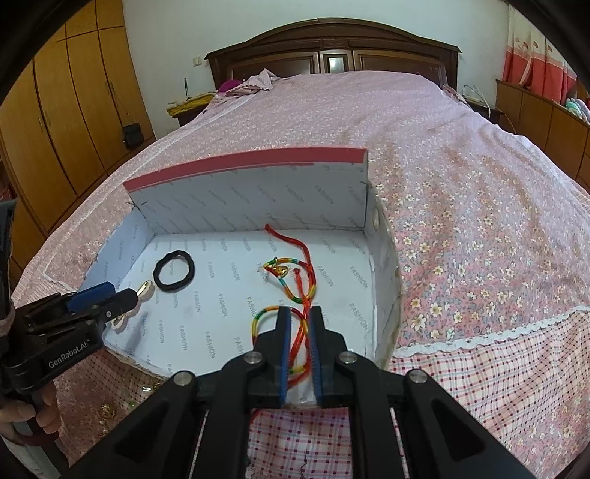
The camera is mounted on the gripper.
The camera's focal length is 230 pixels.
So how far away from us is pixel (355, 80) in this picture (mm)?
1117

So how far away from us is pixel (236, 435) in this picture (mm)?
37

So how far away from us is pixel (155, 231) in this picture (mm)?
272

